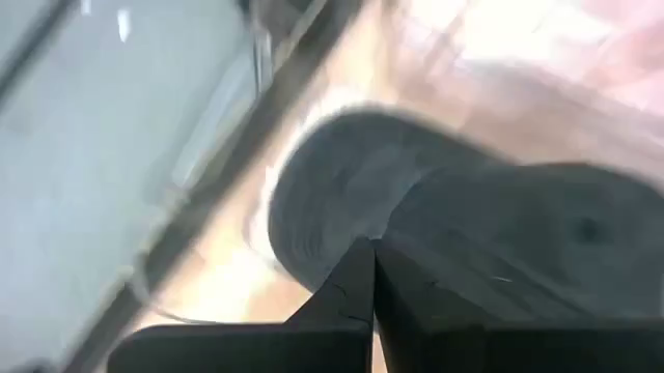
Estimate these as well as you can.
Input: So how far away from us is the spot at 253,320 in this picture?
Output: around 23.6 cm
Input: So how far away from us is the spot at 289,111 in this picture?
Output: around 24.2 cm
Input: So how far away from us is the spot at 331,229 in this picture?
Output: around 19.3 cm
Input: So how far away from us is the spot at 166,309 in this picture?
Output: around 23.9 cm
Input: So how far away from us is the spot at 545,141 in this picture?
Output: around 23.7 cm
Input: So how far away from us is the spot at 571,73 in this picture?
Output: around 24.0 cm
Input: the depth at the spot at 123,297?
Output: around 22.7 cm
Input: I'd like to know the distance between the spot at 123,297 and the spot at 545,141.
Output: around 31.3 cm
